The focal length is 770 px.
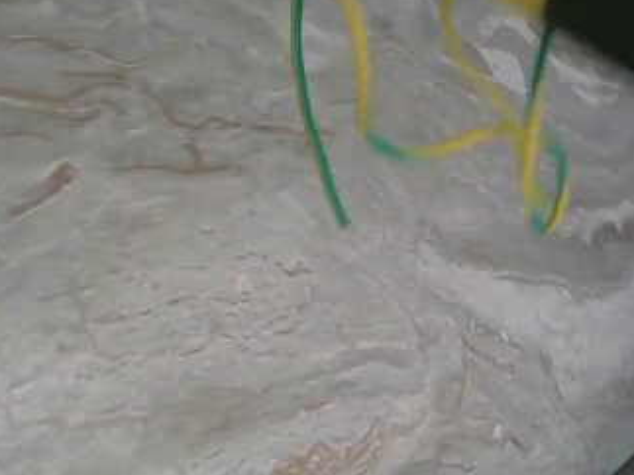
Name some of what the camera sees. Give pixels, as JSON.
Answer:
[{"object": "yellow-and-green cable", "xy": [364, 85]}]

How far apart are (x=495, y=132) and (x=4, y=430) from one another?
0.813 ft

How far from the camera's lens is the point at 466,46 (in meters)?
0.355

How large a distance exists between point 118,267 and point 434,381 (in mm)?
137

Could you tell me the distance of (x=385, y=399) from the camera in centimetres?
28.5

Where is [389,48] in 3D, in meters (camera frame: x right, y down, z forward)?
(0.030, -0.079, 0.321)

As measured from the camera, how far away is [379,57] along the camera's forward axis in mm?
317

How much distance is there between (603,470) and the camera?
36.4 cm

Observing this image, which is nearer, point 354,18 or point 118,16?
point 118,16

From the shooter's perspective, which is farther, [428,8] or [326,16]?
[428,8]

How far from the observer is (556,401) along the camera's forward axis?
0.350 metres

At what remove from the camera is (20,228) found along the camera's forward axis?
21.2 cm

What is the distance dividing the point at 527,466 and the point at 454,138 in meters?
0.144

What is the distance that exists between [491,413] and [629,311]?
0.418 feet

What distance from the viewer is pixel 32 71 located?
0.222 m

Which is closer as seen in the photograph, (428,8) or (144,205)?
(144,205)

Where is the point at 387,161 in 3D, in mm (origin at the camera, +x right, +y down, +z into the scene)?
(28, -30, 308)

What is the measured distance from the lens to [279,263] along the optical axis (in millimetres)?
266
